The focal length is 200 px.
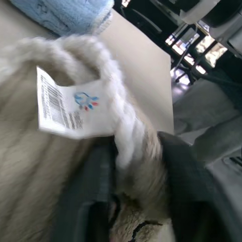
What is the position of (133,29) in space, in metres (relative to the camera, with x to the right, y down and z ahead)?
(0.031, -0.220, 0.477)

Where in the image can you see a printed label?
(76,108)

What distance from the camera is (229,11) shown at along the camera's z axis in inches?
6.83

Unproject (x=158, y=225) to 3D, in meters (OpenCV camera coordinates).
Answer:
(0.017, 0.046, 0.087)

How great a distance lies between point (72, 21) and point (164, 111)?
0.18m

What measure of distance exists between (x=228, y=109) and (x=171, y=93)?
26.29 inches

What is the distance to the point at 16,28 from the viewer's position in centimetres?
21.7

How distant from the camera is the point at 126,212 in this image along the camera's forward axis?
84 mm

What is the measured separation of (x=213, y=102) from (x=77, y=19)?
829mm

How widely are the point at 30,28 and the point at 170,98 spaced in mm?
238

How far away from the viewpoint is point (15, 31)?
0.692 ft

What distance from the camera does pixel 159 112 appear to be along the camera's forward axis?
11.70 inches

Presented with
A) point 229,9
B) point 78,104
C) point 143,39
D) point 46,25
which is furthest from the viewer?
point 143,39

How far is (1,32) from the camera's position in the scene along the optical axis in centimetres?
19.7

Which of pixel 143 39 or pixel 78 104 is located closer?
pixel 78 104

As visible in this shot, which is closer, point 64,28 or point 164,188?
point 164,188

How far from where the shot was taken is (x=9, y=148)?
0.08 meters

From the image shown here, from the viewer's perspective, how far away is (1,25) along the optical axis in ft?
0.67
